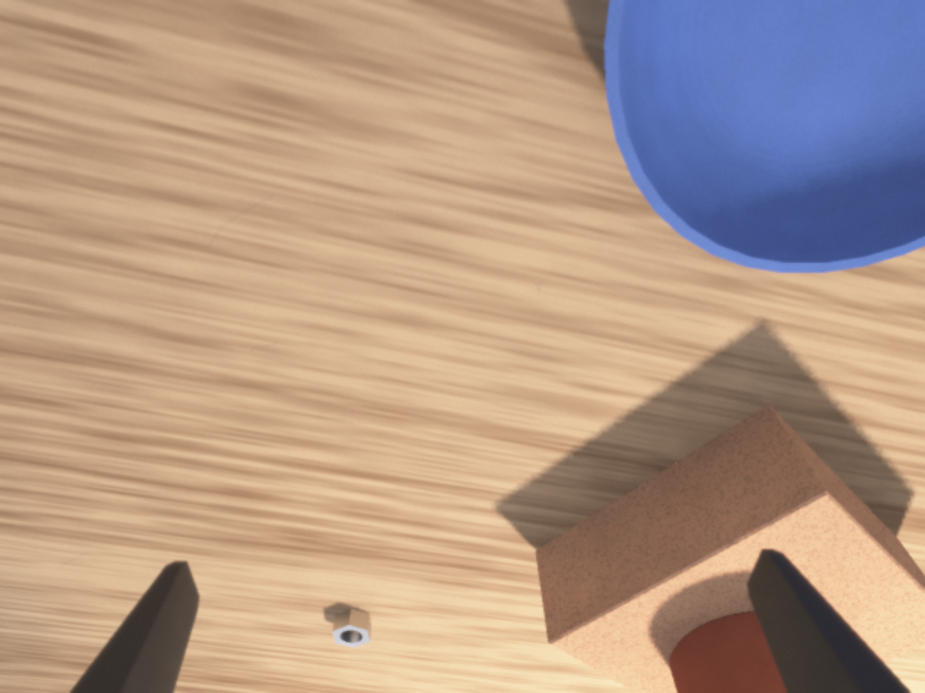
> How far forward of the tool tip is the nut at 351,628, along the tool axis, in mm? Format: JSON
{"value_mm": 105}
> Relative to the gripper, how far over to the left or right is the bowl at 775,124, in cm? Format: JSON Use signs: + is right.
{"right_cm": 8.3}
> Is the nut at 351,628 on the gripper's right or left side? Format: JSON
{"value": "left"}
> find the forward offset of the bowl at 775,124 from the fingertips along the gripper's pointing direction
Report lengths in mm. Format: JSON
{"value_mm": 105}
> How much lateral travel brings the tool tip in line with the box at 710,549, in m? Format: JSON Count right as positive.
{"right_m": 0.082}
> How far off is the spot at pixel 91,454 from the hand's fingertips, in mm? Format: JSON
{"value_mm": 194}
